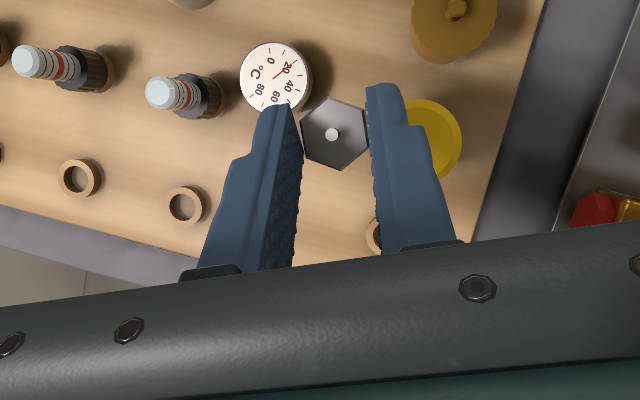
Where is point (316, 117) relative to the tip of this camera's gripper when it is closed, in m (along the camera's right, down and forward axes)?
(-0.006, 0.000, -0.003)

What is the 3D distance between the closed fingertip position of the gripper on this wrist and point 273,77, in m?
0.110

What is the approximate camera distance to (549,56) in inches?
10.11

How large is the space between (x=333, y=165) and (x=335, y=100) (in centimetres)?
2.1

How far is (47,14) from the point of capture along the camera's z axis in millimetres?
287

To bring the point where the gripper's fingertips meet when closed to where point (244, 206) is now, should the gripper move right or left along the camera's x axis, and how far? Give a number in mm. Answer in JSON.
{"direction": "left", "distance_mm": 22}

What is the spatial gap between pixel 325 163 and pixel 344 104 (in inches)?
0.79

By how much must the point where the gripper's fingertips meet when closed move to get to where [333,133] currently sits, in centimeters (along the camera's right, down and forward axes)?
(0.0, 0.6, -0.9)

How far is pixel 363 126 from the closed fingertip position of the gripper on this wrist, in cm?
1.1

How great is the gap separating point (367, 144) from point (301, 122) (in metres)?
0.023

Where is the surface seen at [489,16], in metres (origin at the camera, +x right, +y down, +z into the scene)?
(0.076, -0.082, 0.201)

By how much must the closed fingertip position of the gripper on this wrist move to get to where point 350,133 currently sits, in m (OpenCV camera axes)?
(0.006, 0.005, -0.004)

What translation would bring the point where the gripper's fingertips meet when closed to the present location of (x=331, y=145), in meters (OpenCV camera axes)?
(-0.001, 0.009, -0.003)

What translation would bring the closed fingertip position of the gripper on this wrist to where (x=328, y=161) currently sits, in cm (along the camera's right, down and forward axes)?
(-0.2, 1.4, -0.2)

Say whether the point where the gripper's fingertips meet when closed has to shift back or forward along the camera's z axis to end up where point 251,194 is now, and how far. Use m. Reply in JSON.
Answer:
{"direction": "back", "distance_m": 0.041}

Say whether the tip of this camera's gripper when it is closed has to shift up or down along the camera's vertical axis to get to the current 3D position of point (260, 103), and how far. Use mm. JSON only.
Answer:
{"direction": "up", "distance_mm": 27}

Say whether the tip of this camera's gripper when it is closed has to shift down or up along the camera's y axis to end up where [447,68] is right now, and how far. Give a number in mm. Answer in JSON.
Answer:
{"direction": "up", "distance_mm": 49}

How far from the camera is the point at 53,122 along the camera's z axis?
0.299m

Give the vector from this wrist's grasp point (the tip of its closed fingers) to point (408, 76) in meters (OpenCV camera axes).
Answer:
(0.047, -0.045, 0.111)

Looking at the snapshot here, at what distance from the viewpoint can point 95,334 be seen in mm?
68
